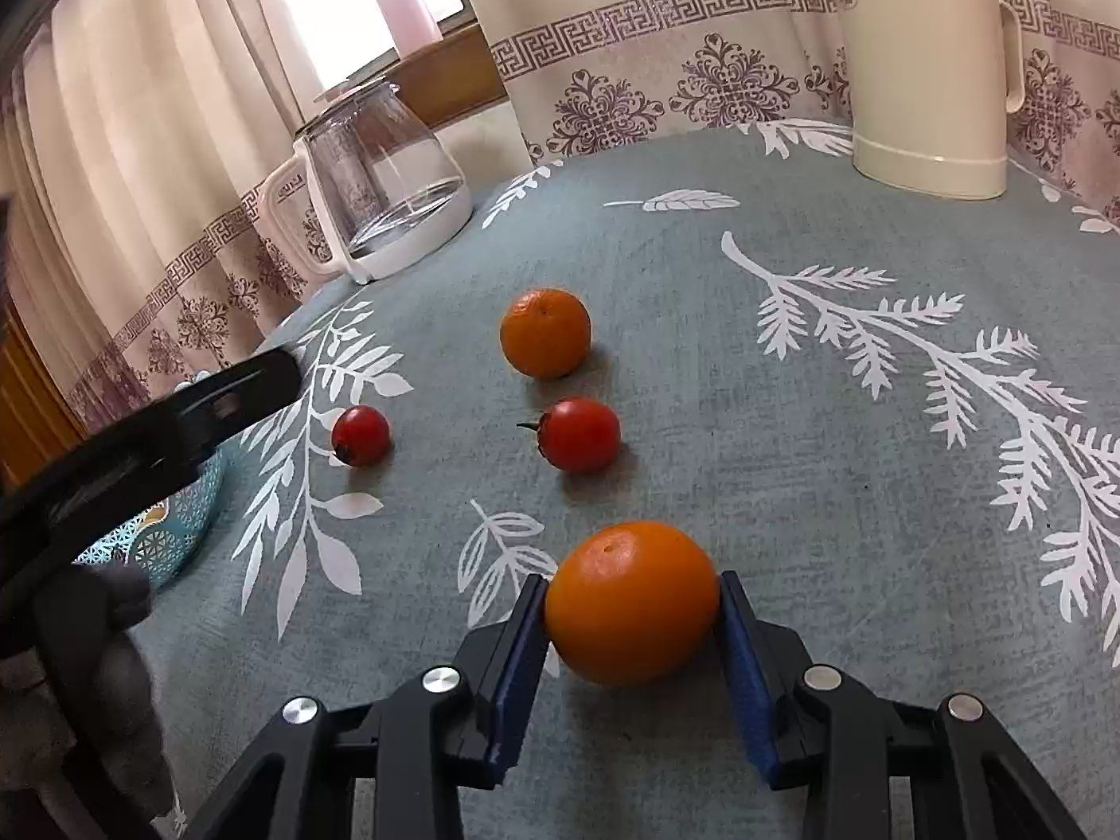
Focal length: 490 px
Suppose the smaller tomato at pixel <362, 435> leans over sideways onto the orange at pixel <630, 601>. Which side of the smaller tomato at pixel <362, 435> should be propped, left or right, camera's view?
right
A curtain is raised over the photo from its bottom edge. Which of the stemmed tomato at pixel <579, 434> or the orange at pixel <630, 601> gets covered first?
the orange
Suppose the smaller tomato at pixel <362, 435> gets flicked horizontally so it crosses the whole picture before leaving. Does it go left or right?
right
